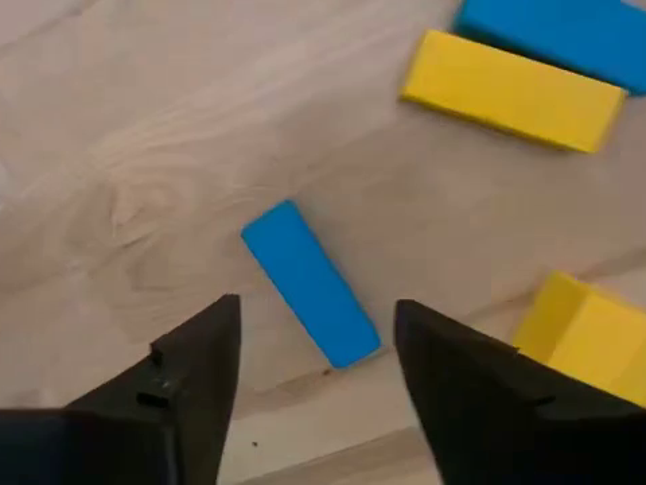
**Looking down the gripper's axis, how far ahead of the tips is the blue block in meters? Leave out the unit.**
0.070

